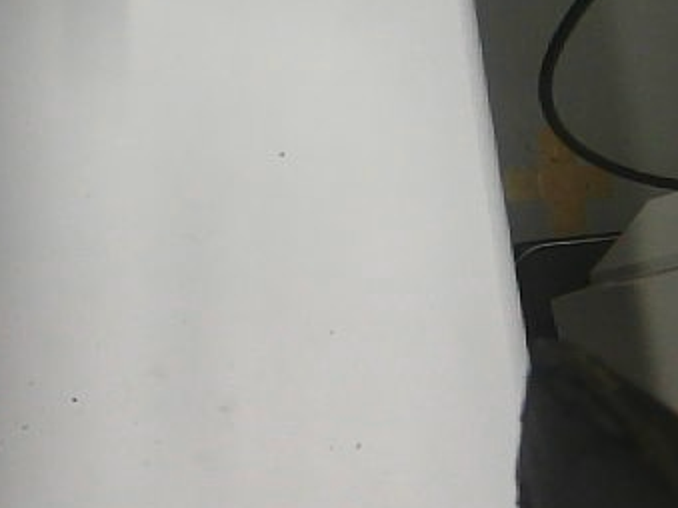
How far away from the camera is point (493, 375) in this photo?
36.3 centimetres

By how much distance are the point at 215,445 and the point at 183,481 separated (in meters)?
0.017

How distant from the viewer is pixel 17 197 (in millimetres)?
371

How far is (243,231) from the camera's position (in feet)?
1.222

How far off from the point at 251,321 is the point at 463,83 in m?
0.126

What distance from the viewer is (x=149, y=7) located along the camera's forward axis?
1.298ft

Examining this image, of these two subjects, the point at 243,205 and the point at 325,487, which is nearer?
the point at 325,487

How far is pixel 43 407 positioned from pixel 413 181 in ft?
0.530

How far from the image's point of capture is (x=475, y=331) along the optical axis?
1.203 ft

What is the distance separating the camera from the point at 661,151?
3.963 feet

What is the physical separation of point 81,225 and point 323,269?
94mm

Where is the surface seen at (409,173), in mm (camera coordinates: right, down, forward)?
(27, -31, 381)

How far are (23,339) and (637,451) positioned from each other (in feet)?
0.986

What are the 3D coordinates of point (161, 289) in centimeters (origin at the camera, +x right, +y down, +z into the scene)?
(-6.7, 1.3, 36.5)

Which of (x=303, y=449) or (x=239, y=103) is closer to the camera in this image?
(x=303, y=449)

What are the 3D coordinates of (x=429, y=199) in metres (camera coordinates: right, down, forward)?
(0.034, -0.021, 0.379)

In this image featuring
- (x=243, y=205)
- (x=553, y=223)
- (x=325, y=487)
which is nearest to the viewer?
(x=325, y=487)

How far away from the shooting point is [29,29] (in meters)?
0.390

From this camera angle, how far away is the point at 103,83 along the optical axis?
386 millimetres

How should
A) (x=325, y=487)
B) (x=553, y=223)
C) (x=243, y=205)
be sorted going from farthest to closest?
1. (x=553, y=223)
2. (x=243, y=205)
3. (x=325, y=487)

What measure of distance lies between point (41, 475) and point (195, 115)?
0.147m

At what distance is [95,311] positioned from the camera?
0.362 metres

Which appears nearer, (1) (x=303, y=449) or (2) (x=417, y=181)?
(1) (x=303, y=449)
